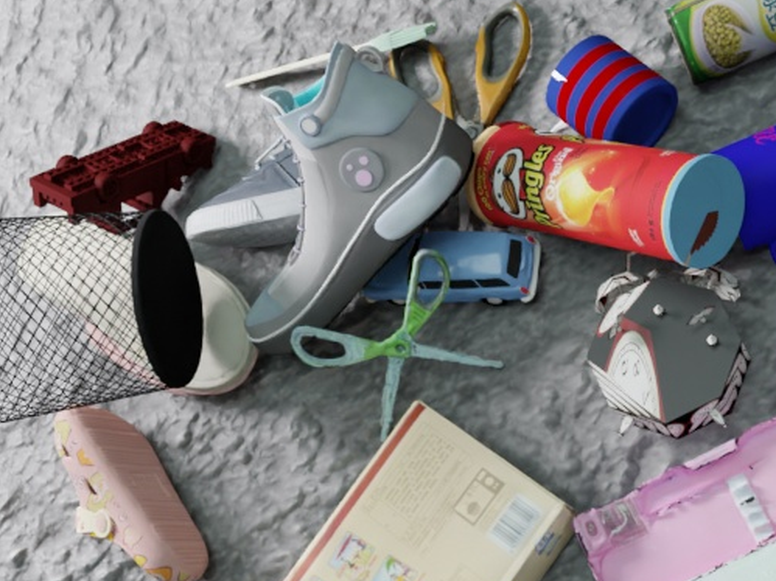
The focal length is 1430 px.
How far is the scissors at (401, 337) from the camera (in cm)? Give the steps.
Opposite edges: (302, 362), (451, 268)
Real size across the view ≈ 13.9 cm
Apparent size = √((451 − 302)² + (362 − 268)²) = 176 px
Distance = focal length × real size / apparent size = 1430 × 13.9 / 176 = 112.9 cm
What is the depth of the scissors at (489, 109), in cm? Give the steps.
Opposite edges: (390, 54), (471, 226)
Real size across the view ≈ 16.4 cm
Apparent size = √((471 − 390)² + (226 − 54)²) = 190 px
Distance = focal length × real size / apparent size = 1430 × 16.4 / 190 = 123.4 cm
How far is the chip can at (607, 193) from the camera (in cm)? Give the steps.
Opposite edges: (471, 172), (743, 218)
Real size across the view ≈ 20.8 cm
Apparent size = √((743 − 471)² + (218 − 172)²) = 276 px
Distance = focal length × real size / apparent size = 1430 × 20.8 / 276 = 107.8 cm
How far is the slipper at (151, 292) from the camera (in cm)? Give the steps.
Opposite edges: (44, 217), (232, 391)
Real size across the view ≈ 22.8 cm
Apparent size = √((232 − 44)² + (391 − 217)²) = 256 px
Distance = focal length × real size / apparent size = 1430 × 22.8 / 256 = 127.4 cm
